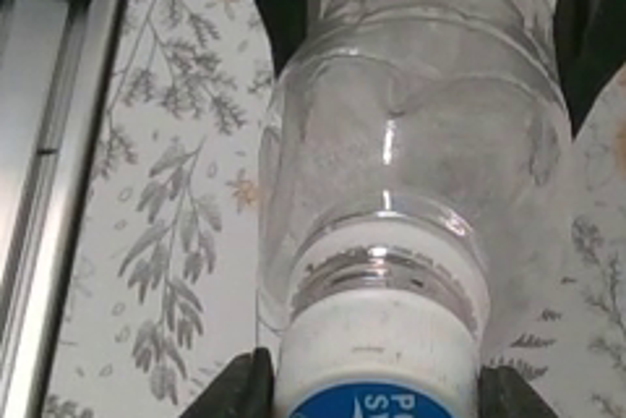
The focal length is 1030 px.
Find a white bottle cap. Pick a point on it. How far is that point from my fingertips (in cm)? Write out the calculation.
Where the fingertips would meet: pixel (379, 387), depth ≈ 14.9 cm
White bottle cap: pixel (376, 369), depth ≈ 13.3 cm
Ahead = object depth − fingertip depth = 13.3 − 14.9 = -1.6 cm
Right of the fingertips ≈ 0.0 cm
Down from the fingertips ≈ -0.4 cm
Total distance = √(ahead² + right² + down²) = √((-1.6)² + 0.0² + (-0.4)²) = 1.6 cm
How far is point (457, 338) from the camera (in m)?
0.143
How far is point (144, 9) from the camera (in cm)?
44.5
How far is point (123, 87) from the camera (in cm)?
43.1
